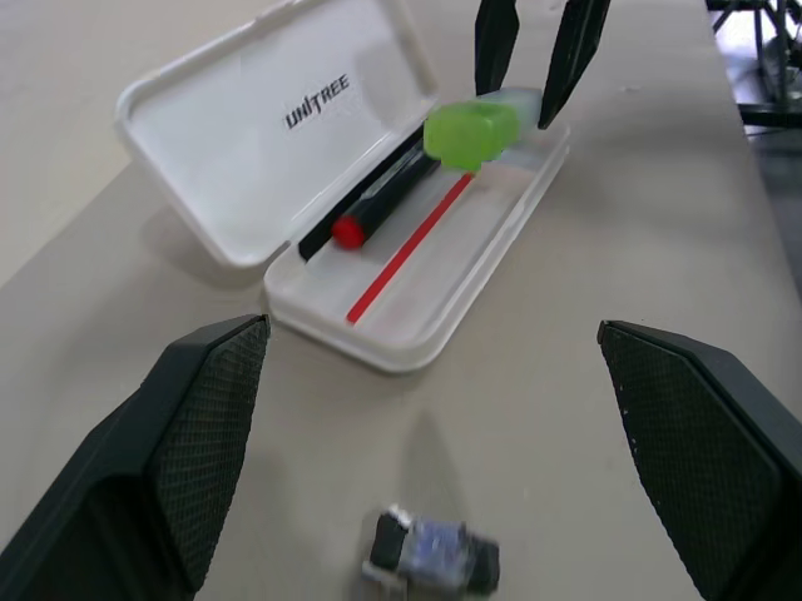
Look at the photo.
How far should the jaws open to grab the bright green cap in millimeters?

28 millimeters

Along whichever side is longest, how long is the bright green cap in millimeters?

40 millimeters

